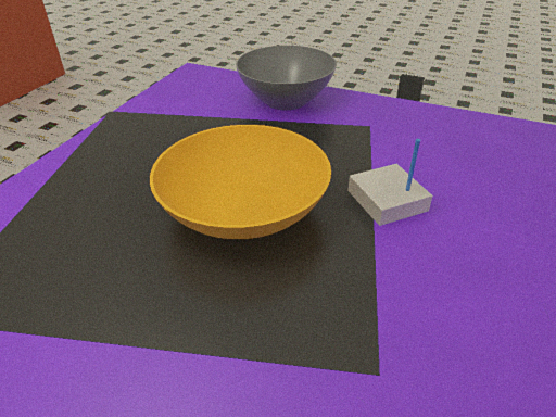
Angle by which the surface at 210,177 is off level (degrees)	34°
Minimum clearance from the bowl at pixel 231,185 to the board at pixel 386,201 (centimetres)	3.6 cm
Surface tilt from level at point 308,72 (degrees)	53°
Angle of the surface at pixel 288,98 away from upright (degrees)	35°
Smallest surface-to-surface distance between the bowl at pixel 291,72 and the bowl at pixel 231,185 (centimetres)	9.4 cm
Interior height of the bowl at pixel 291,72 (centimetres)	5.1 cm
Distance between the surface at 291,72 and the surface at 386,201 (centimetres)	31.7 cm
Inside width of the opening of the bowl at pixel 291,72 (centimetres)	13.2 cm
